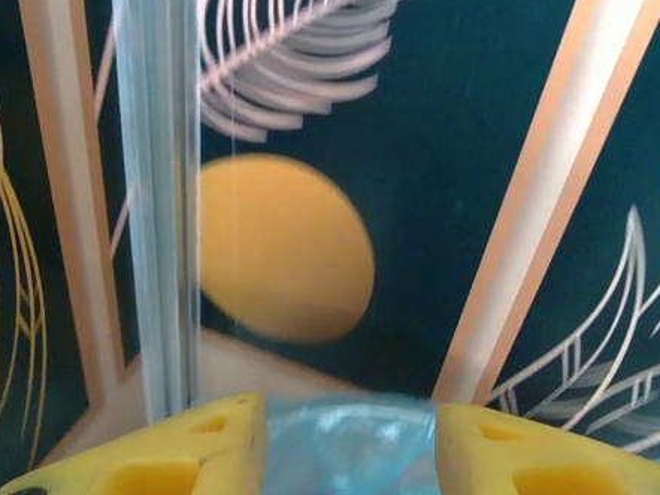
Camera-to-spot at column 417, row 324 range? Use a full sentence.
Measured from the camera, the spot at column 417, row 324 is 458 millimetres away.
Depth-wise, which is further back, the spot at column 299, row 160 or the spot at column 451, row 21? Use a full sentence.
Of the spot at column 299, row 160 and the spot at column 451, row 21, the more distant from the viewpoint is the spot at column 299, row 160.
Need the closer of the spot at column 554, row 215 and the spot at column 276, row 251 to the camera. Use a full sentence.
Of the spot at column 554, row 215 and the spot at column 276, row 251, the shallower in depth is the spot at column 554, row 215.
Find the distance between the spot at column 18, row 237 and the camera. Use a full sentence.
The estimated depth of the spot at column 18, row 237 from the camera is 341 millimetres.
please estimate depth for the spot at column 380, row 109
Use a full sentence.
The spot at column 380, row 109 is at a depth of 367 millimetres.
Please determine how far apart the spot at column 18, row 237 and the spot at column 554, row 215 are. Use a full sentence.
Taking depth into account, the spot at column 18, row 237 and the spot at column 554, row 215 are 321 millimetres apart.
